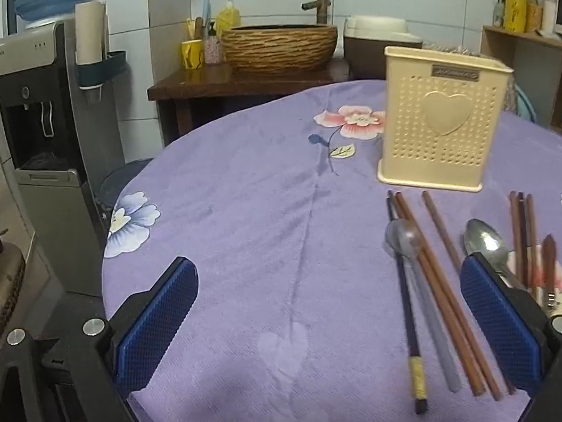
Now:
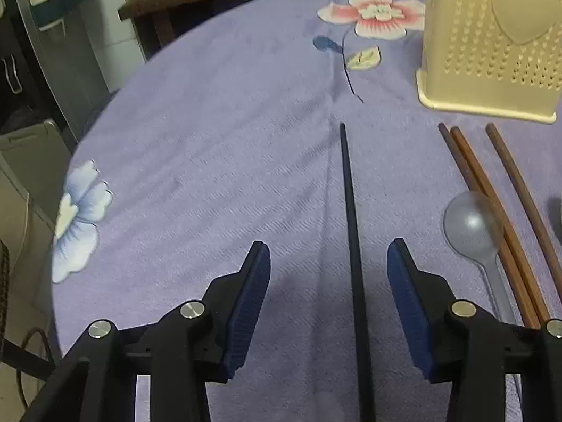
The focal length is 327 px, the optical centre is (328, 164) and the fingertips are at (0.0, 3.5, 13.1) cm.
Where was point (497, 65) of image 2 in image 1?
[430, 151]
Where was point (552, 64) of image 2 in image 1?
[470, 147]
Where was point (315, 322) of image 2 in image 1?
[294, 285]
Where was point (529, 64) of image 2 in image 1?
[453, 149]
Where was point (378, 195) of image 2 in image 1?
[340, 226]
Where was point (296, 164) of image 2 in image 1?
[290, 207]
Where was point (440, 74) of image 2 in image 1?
[390, 159]
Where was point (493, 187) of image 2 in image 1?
[419, 226]
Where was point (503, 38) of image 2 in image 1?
[431, 131]
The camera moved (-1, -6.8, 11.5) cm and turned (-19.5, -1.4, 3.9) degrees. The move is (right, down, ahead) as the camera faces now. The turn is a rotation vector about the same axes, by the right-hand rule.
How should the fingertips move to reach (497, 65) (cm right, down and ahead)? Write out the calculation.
In image 1: (430, 151)
Lens distortion: too large to triangulate
Depth by eye ≈ 21.8 cm
Right of the camera ≈ 12.9 cm
Down from the camera ≈ -7.5 cm
From the fingertips = (right, down, depth) - fingertips = (12.9, -7.5, 21.8) - (0.0, 3.5, 13.1) = (12.9, -11.0, 8.7) cm
Between the fingers? no
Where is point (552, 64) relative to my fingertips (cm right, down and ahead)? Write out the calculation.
In image 1: (470, 147)
Lens distortion: too large to triangulate
Depth by eye ≈ 20.5 cm
Right of the camera ≈ 17.6 cm
Down from the camera ≈ -7.8 cm
From the fingertips = (right, down, depth) - fingertips = (17.6, -7.8, 20.5) - (0.0, 3.5, 13.1) = (17.6, -11.3, 7.4) cm
Between the fingers? no
